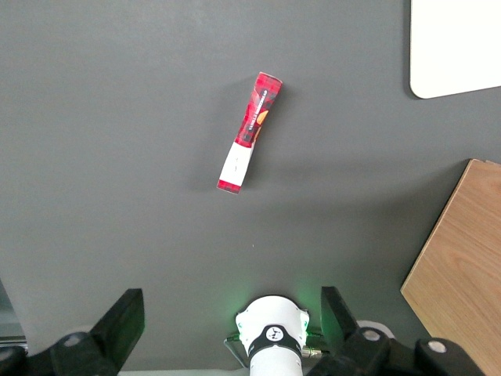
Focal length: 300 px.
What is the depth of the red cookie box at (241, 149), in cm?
51.6
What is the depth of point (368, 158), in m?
0.632
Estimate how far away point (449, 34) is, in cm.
53.9
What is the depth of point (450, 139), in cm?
61.5
